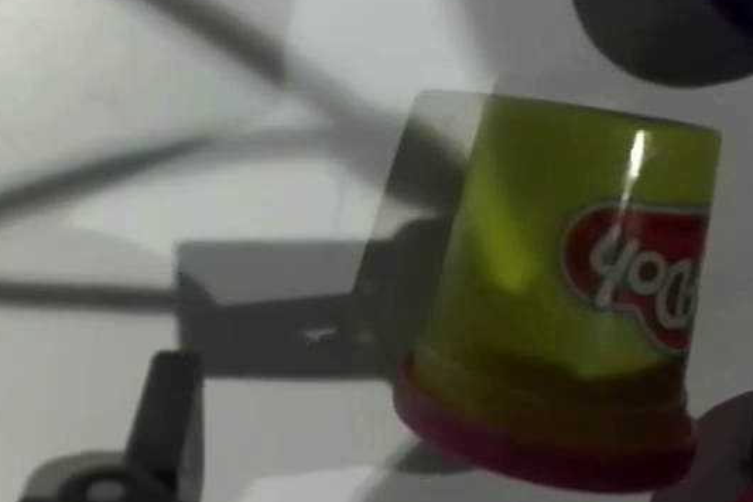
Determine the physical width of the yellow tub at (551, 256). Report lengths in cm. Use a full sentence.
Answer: The physical width of the yellow tub at (551, 256) comes out to 4.0 cm.
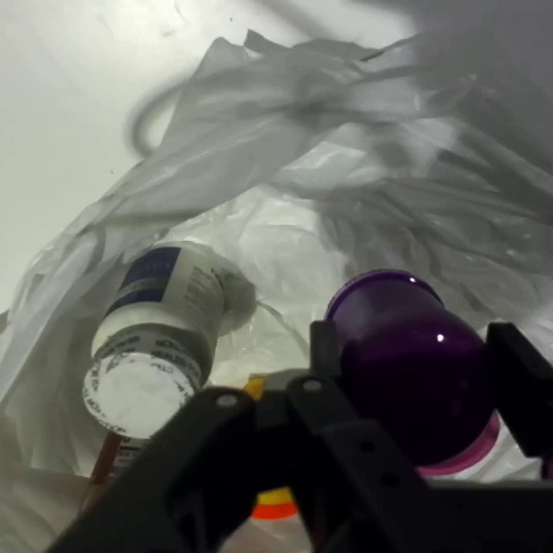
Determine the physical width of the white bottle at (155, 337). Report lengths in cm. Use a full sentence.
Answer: The physical width of the white bottle at (155, 337) comes out to 4.6 cm.
